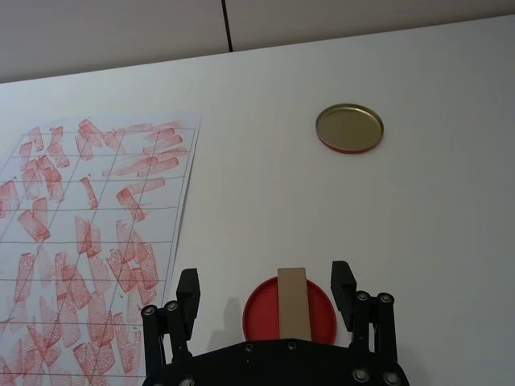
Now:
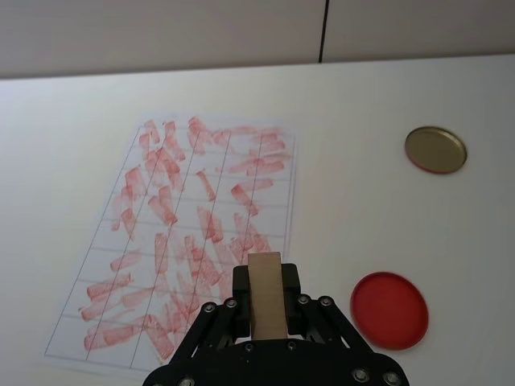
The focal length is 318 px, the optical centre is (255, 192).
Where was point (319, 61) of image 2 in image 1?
[230, 50]
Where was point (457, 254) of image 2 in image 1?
[374, 242]
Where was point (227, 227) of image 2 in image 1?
[107, 238]
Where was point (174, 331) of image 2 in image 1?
[24, 374]
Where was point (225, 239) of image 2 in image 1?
[103, 251]
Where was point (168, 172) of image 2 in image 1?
[47, 182]
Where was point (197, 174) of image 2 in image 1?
[81, 181]
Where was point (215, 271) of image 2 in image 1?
[86, 291]
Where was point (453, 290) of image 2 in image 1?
[368, 285]
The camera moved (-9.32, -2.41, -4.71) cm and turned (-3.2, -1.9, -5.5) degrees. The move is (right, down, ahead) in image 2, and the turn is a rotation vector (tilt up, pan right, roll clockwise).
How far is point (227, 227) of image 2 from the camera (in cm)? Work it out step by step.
Same point in image 1: (107, 238)
Lens distortion: small
With the camera's turn undone = (107, 238) rotated by (3.2, 1.9, 5.5) degrees = (118, 206)
Shift in x = 118 − 227 = -109 px
Pixels from centre = 118 − 255 = -137 px
Depth = (focal length × move right − pixels from centre × move ahead) / shift = (318 × (-9.32) − (-137) × (-4.71)) / (-109) = (-2963.76 − 645.27) / (-109) = -3609.03 / (-109) = 33.1 cm
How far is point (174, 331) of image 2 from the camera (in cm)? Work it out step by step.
Same point in image 1: (24, 374)
Lens distortion: small
With the camera's turn undone = (24, 374) rotated by (3.2, 1.9, 5.5) degrees = (31, 326)
Shift in x = 31 − 174 = -143 px
Pixels from centre = 31 − 255 = -224 px
Depth = (focal length × move right − pixels from centre × move ahead) / shift = (318 × (-9.32) − (-224) × (-4.71)) / (-143) = (-2963.76 − 1055.04) / (-143) = -4018.8 / (-143) = 28.1 cm
